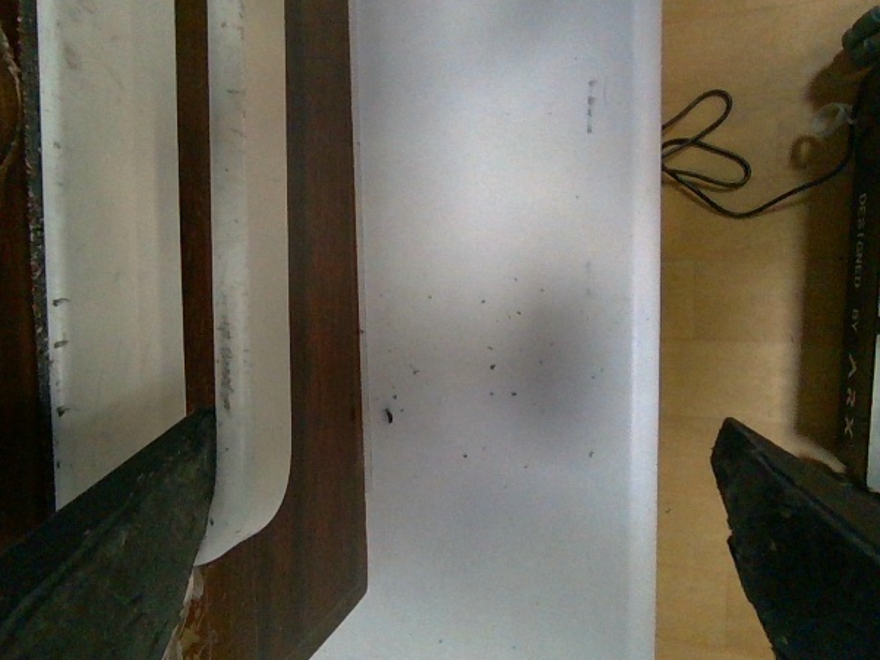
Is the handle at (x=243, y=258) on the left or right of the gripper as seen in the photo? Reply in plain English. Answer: Aligning the TCP with the handle at (x=243, y=258) requires a shift to the left.
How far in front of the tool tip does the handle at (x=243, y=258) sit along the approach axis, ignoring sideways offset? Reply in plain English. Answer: For the fingertips to be even with the handle at (x=243, y=258), the arm must advance 0.7 centimetres.
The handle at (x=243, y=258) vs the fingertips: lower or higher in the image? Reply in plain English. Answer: In the image, the handle at (x=243, y=258) appears higher than the fingertips.
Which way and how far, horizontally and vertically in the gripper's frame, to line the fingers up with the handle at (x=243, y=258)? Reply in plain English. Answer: The alignment correction needed for the handle at (x=243, y=258) in the gripper's own frame is 3.7 centimetres to the left and 3.0 centimetres up.
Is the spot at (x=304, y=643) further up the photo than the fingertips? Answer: No.
